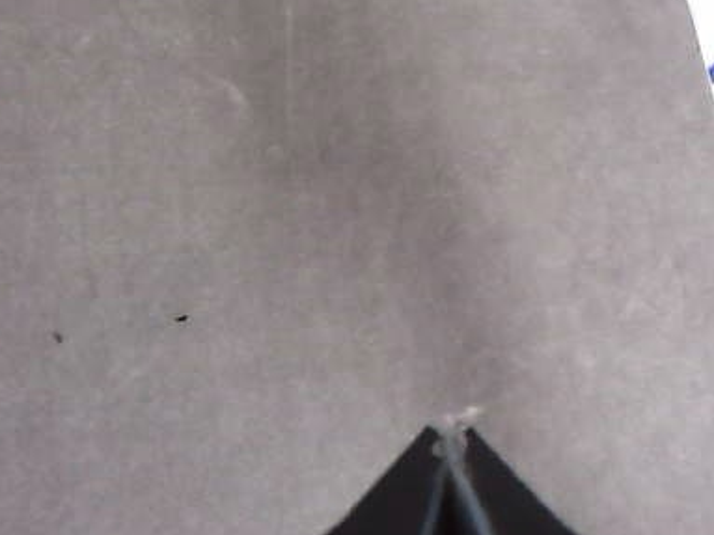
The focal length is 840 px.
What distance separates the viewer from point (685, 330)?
19.62 inches

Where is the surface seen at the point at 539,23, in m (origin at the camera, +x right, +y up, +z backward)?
(0.117, 0.157, -0.533)

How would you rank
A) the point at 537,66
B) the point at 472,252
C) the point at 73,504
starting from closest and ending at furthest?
the point at 73,504
the point at 472,252
the point at 537,66

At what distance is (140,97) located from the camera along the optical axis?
0.433m

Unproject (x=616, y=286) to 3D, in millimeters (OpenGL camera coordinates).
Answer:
(155, -11, -491)

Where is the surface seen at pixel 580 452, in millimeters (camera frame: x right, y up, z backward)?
(123, -103, -453)

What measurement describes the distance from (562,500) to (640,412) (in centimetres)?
7.5

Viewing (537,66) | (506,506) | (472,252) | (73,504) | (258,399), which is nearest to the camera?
(506,506)

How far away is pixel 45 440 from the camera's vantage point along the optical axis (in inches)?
14.79

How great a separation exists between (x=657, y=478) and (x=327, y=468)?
0.195 meters

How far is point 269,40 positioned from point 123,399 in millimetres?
205

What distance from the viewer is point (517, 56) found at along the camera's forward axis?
1.704 feet

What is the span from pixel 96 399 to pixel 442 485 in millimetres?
307

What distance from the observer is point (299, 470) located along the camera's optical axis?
40.4 centimetres

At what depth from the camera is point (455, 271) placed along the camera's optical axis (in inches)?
18.16

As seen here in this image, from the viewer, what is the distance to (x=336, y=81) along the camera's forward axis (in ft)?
1.548

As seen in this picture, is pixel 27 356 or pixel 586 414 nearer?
pixel 27 356

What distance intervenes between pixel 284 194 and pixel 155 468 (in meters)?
0.148

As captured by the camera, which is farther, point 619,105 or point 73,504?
point 619,105

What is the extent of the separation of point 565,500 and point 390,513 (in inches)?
14.73

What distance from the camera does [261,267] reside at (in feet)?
1.402

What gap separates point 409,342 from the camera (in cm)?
44.1

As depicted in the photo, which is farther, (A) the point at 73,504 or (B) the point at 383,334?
(B) the point at 383,334
